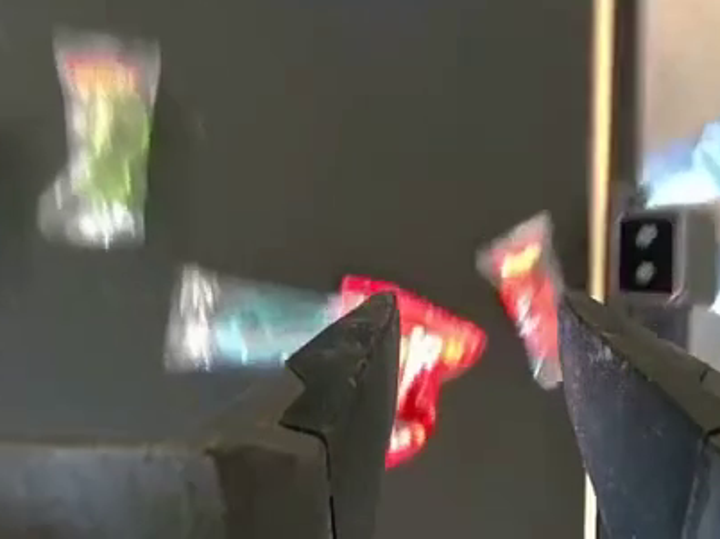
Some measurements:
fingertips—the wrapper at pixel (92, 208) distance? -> 0.19 metres
